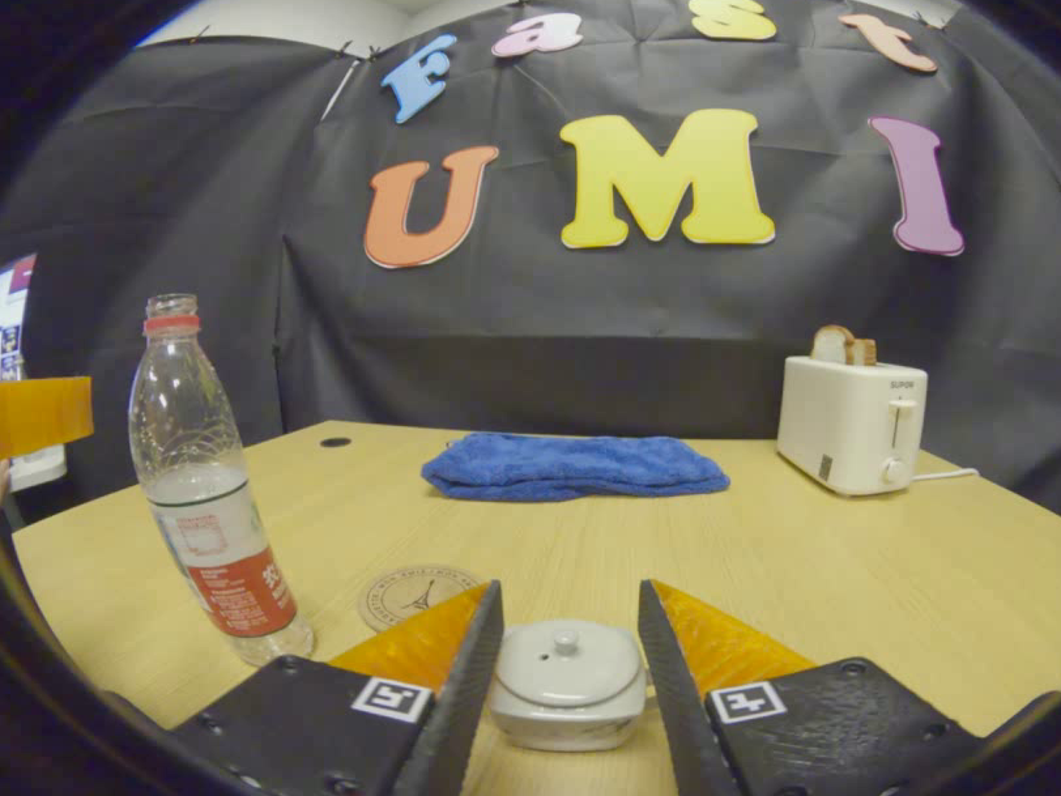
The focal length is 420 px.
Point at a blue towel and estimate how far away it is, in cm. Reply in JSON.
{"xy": [497, 467], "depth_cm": 45.3}
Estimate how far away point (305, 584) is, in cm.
23.3
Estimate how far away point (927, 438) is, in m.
0.54
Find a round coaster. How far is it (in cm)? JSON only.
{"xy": [409, 588], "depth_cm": 24.8}
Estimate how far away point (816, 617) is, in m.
0.21
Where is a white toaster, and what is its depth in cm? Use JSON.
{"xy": [851, 414], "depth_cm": 38.6}
